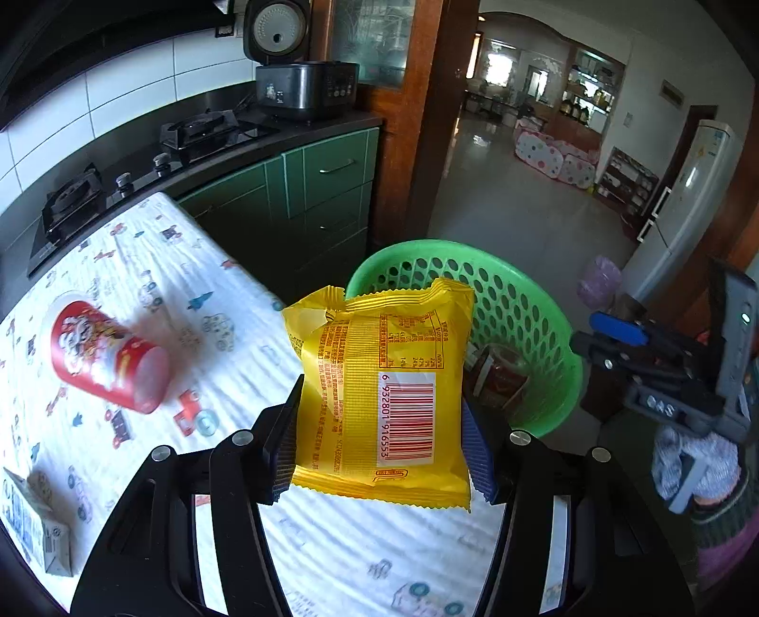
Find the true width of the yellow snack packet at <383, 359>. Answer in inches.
I'd estimate 2.3 in.
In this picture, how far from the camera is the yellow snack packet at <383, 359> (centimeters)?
Approximately 10.4 cm.
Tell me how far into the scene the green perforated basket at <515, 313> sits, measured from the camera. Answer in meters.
Looks like 0.385 m.
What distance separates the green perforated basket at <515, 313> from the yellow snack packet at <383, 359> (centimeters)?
The distance is about 33.9 cm.
